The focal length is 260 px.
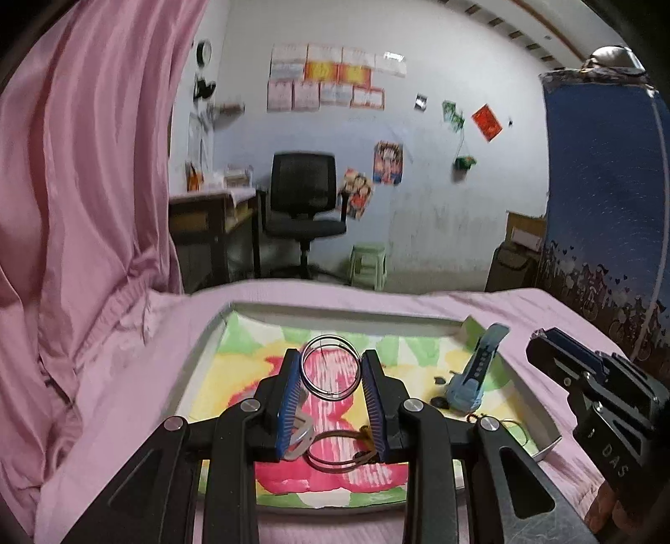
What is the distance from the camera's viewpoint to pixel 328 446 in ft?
0.60

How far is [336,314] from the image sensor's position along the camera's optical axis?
346 millimetres

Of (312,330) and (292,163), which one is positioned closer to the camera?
(312,330)

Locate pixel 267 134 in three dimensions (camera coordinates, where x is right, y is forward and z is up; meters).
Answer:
(-0.489, 1.667, 1.204)

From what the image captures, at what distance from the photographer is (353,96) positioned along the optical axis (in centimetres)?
163.4

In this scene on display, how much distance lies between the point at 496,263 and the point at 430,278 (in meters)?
1.00

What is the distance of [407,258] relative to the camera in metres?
2.25

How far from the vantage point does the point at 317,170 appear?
5.523 feet

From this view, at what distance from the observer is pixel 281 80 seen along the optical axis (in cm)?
149.4

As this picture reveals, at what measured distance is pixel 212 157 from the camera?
1622 millimetres

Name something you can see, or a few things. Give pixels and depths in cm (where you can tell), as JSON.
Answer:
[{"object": "thin brown cord bracelet", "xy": [335, 454]}, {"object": "tray", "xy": [518, 384], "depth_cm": 23.0}, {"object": "pale grey hair clip", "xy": [298, 440], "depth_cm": 15.8}]

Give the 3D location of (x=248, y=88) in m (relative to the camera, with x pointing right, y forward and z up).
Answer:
(-0.650, 1.477, 1.600)

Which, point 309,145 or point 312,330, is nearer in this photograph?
point 312,330

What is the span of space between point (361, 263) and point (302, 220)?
0.56m

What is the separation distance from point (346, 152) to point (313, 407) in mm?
2004

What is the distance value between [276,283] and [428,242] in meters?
2.03

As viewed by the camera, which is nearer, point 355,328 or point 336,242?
point 355,328

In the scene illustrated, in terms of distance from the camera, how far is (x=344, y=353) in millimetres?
304
